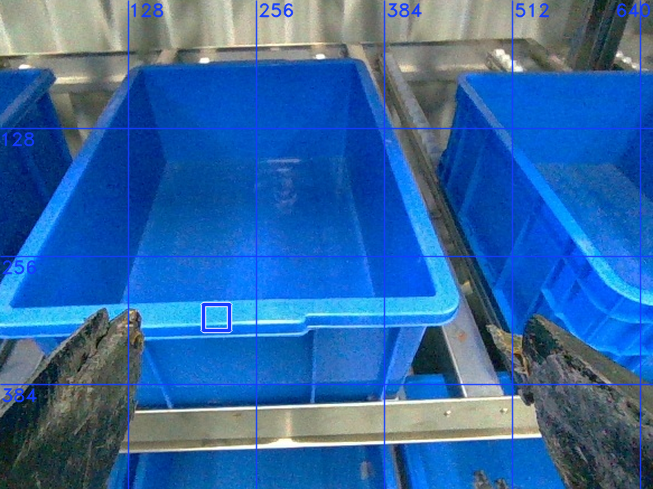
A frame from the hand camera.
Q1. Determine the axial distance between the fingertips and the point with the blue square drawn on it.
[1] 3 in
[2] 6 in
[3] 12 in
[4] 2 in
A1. [2]

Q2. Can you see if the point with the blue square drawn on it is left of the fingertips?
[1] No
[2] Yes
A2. [2]

